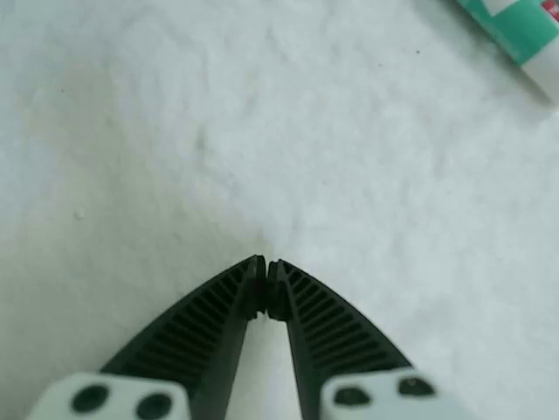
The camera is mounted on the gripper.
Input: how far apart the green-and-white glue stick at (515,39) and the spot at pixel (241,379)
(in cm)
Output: 15.2 centimeters
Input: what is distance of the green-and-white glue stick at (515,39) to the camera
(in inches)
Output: 5.4 inches
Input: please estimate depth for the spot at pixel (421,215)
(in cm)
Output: 14.3 centimeters
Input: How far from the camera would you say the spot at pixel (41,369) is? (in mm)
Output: 136 millimeters
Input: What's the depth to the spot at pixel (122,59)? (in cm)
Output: 14.9 centimeters
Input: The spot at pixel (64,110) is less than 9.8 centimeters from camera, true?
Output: nope
